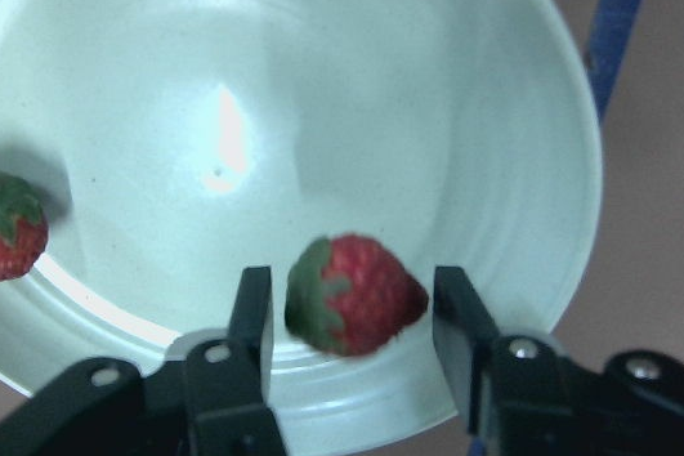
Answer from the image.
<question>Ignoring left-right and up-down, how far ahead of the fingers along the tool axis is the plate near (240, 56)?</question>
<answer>2.5 centimetres ahead.</answer>
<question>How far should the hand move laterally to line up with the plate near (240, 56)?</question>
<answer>Roughly 3.2 centimetres to the left for the plate near (240, 56).</answer>
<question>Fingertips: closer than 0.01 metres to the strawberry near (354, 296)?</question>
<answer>no</answer>
